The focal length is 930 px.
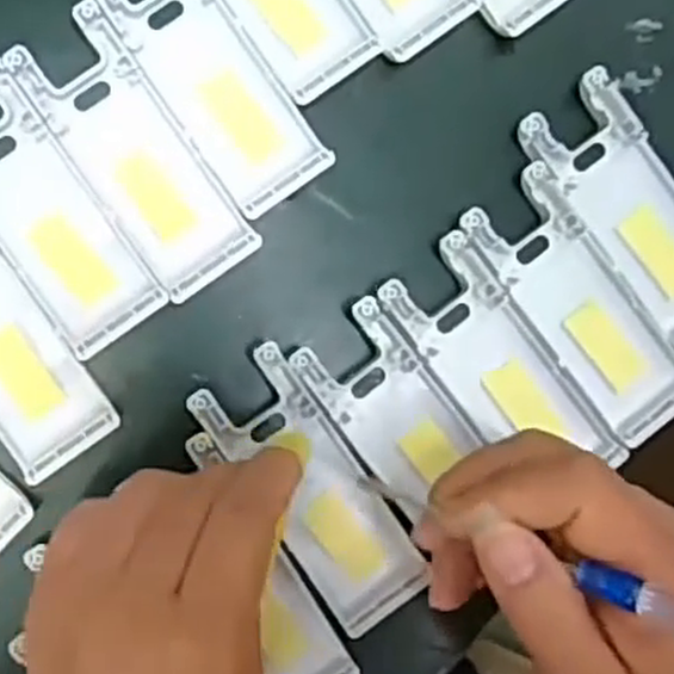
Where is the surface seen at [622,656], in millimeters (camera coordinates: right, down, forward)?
(79, 90, 275)

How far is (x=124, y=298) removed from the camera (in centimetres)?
32.6

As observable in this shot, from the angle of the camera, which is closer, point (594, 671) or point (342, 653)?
point (594, 671)

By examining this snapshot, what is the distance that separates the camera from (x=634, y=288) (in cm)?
36.5

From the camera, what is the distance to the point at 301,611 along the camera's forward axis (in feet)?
1.13

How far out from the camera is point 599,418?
0.36m

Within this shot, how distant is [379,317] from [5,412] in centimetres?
13.9

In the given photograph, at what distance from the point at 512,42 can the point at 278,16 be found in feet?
0.29

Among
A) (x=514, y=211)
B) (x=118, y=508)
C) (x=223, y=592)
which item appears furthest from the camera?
(x=514, y=211)

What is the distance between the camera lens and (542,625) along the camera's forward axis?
0.27m

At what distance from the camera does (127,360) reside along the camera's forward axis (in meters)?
0.33

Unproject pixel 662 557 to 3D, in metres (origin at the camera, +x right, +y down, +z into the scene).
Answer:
(0.089, 0.061, 0.271)

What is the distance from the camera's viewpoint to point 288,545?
1.123 ft

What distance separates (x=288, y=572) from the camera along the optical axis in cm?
34.5

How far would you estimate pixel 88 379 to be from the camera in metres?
0.33

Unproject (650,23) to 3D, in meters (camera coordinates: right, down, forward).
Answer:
(0.120, -0.121, 0.368)

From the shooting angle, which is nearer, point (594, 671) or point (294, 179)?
point (594, 671)

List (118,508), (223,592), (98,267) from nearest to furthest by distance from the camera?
(223,592)
(118,508)
(98,267)

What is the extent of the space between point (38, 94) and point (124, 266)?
68mm

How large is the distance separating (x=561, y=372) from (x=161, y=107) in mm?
177

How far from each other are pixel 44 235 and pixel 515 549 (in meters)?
0.19

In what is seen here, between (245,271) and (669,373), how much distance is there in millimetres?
164
